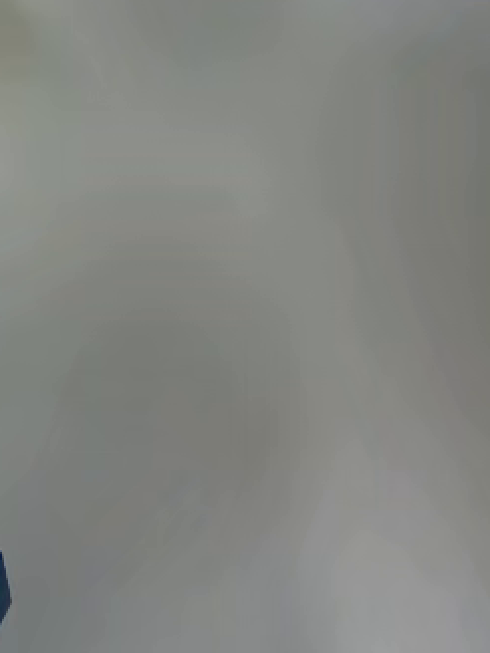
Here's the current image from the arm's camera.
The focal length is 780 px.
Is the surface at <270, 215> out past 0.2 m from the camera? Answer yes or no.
yes

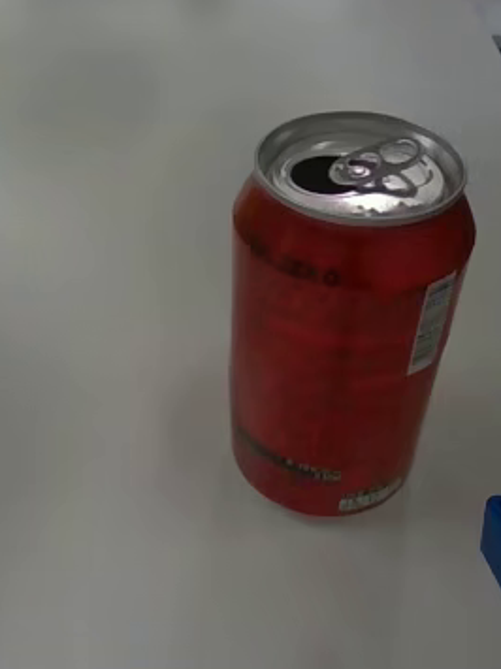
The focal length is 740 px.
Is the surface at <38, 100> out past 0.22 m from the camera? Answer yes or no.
yes

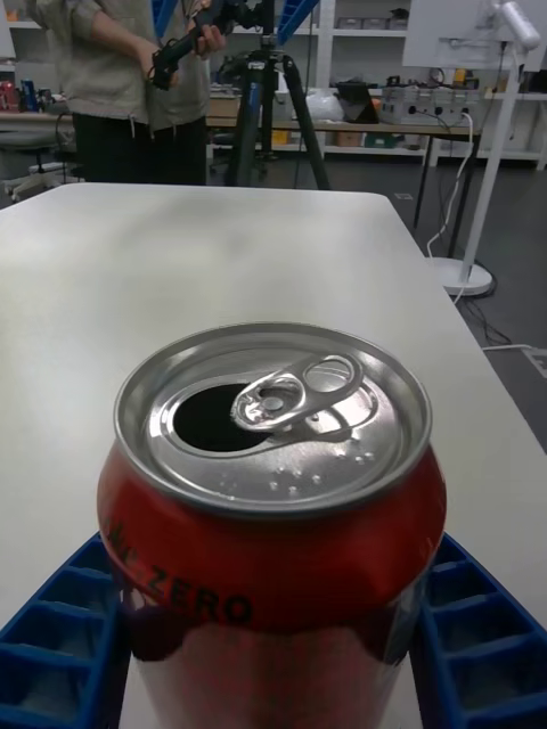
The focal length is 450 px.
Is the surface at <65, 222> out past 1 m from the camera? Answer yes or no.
no

